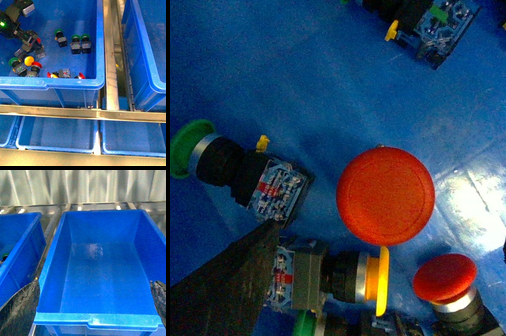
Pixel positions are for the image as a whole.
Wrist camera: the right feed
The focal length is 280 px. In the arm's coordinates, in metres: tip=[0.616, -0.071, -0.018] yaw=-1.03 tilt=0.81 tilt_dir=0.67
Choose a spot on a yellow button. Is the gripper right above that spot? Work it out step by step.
Yellow button: pixel (351, 281)
Where the gripper would land: (388, 232)
Gap right in the picture: about -0.022 m
Gap up in the picture: about -0.023 m
Picture right, in the arm's axes = (cos(yaw), sin(yaw)) = (cos(-1.03), sin(-1.03)) = (0.515, -0.857)
Picture up, in the arm's axes = (-sin(yaw), cos(yaw)) = (0.857, 0.515)
Move = gap right * picture right + gap up * picture up = -0.022 * (0.515, -0.857) + (-0.023) * (0.857, 0.515) = (-0.031, 0.007) m
New position = tip + move = (0.616, -0.071) + (-0.031, 0.007) = (0.585, -0.064) m
Length of the move = sqrt((-0.031)^2 + 0.007^2) = 0.032 m
Lined up (within 0.02 m)? 0.032 >= 0.02, so no
